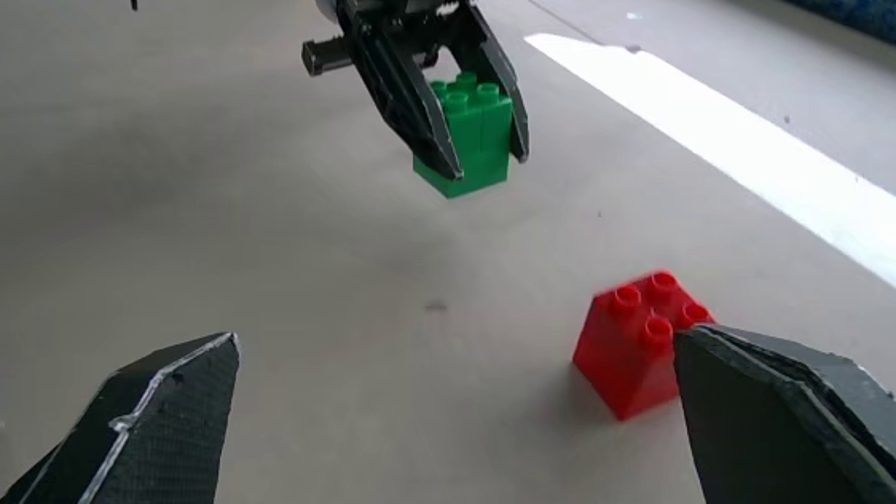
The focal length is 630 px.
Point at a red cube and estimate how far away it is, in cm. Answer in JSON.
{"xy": [633, 319], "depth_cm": 19.7}
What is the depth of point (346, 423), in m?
0.21
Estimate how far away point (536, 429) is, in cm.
21.1
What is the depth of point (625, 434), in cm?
20.9
